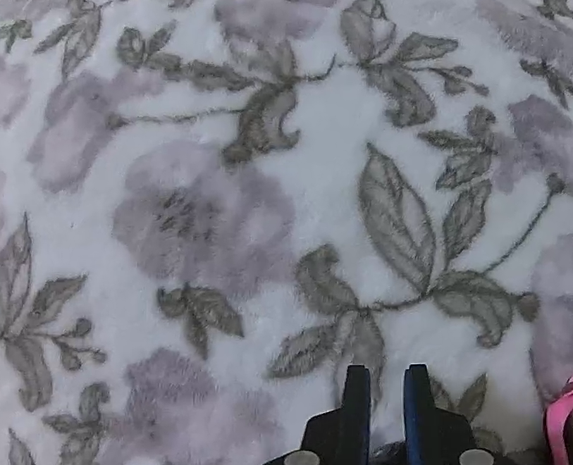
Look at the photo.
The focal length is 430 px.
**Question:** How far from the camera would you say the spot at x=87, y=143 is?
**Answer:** 7.3 inches

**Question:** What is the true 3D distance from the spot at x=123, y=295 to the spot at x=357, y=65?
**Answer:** 5.5 inches

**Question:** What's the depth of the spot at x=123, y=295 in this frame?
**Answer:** 6.5 inches

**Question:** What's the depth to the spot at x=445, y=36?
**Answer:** 7.4 inches

